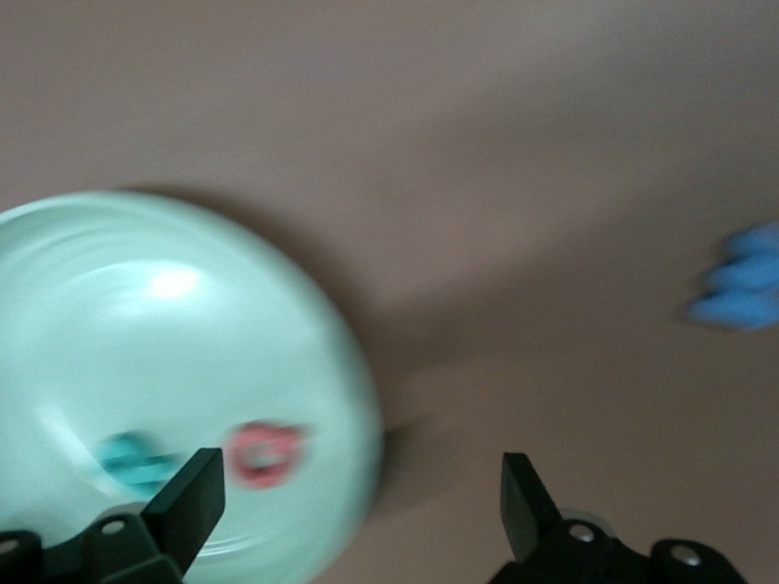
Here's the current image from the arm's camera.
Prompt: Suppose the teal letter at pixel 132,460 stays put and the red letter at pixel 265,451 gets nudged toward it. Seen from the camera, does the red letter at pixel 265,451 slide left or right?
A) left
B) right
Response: A) left

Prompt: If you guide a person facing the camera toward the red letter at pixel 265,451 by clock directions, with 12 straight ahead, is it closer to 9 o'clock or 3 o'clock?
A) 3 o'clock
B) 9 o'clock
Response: A) 3 o'clock

